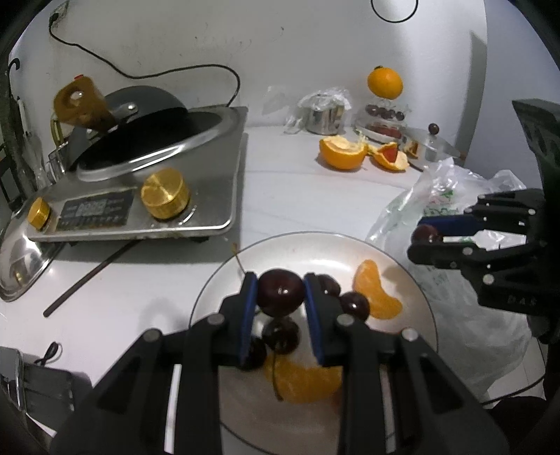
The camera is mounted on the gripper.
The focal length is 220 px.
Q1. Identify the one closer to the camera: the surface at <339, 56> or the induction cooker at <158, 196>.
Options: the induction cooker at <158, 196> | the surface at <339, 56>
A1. the induction cooker at <158, 196>

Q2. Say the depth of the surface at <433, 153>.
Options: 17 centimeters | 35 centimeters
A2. 35 centimeters

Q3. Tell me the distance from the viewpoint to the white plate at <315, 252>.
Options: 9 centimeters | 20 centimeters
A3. 20 centimeters

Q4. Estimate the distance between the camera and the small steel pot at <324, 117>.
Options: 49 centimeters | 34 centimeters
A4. 49 centimeters

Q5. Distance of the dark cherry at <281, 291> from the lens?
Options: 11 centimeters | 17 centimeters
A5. 11 centimeters

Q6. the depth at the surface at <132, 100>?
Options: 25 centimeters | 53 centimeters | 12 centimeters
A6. 25 centimeters

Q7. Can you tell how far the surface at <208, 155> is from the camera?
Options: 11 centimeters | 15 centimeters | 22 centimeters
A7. 22 centimeters

